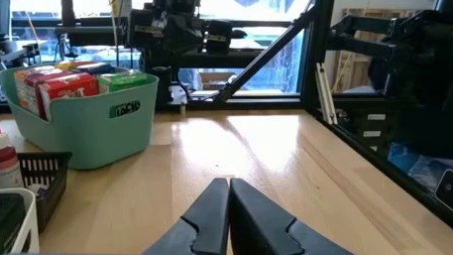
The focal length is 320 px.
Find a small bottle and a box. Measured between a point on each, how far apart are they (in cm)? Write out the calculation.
Small bottle: at (2, 154), depth ≈ 36.3 cm
Box: at (72, 86), depth ≈ 47.7 cm
Offset in the image plane ≈ 10.1 cm
Depth offset = 47.7 - 36.3 = 11.4 cm
Total distance = sqrt(offset in the image plane^2 + depth offset^2) = sqrt(10.1^2 + 11.4^2) = 15.2 cm
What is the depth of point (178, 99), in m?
0.765
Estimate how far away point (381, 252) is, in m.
0.336
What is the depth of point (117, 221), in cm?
37.3
